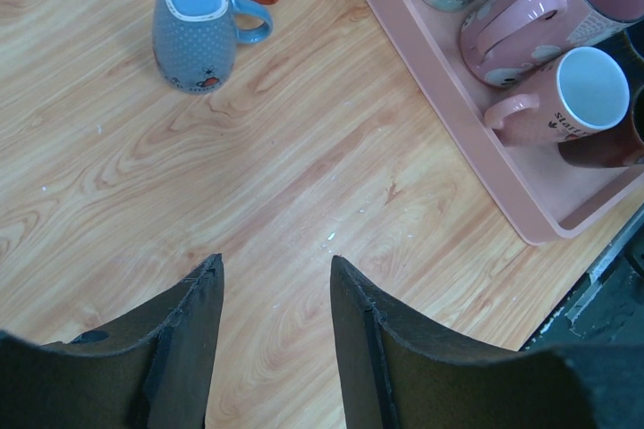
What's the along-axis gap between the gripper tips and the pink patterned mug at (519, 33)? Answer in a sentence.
To be level with the pink patterned mug at (519, 33), the gripper must still advance 23 cm.
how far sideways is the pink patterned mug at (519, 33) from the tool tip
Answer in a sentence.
Measured sideways from the fingers, the position of the pink patterned mug at (519, 33) is 19 cm right.
